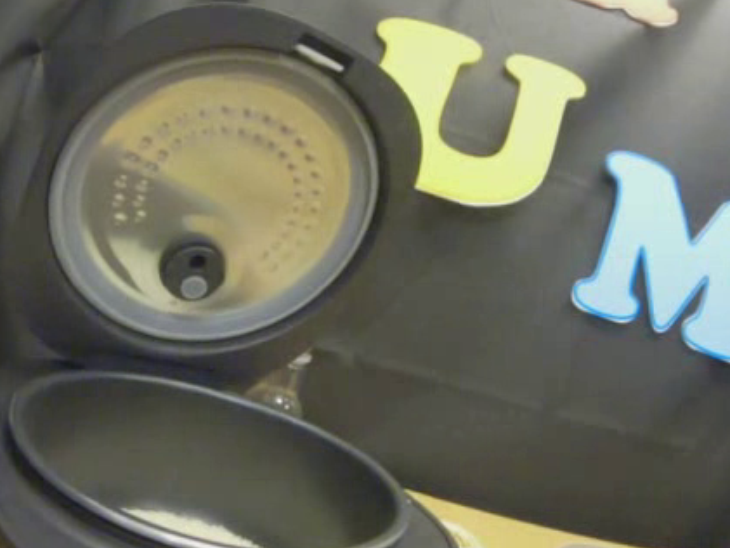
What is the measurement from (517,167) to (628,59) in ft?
1.302

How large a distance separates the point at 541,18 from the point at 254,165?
0.876 meters

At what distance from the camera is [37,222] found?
0.961 ft

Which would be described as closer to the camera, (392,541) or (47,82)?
(392,541)

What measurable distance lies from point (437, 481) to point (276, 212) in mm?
671

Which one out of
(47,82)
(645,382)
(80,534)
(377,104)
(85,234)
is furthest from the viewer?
(645,382)

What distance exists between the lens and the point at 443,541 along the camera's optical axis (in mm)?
259

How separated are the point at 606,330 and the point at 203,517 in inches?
30.67

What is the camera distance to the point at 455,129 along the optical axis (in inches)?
36.20

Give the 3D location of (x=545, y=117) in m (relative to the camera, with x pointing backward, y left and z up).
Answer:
(-0.913, -0.316, 0.321)

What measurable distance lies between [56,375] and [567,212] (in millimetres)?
844

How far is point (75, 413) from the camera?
29.5 cm

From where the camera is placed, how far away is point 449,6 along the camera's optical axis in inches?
37.46

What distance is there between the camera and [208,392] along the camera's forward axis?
14.87 inches

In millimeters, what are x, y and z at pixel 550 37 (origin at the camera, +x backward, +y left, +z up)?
(-952, -358, 532)

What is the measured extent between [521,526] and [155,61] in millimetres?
850

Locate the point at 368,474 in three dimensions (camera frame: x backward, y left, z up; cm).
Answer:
(-33.3, -0.3, -14.4)

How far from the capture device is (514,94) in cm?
93.3

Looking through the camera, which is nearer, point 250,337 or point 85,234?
point 85,234

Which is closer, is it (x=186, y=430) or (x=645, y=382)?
(x=186, y=430)

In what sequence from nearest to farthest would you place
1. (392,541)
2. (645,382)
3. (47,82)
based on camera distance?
(392,541), (47,82), (645,382)

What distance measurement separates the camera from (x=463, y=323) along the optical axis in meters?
0.887

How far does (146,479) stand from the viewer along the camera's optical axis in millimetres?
336
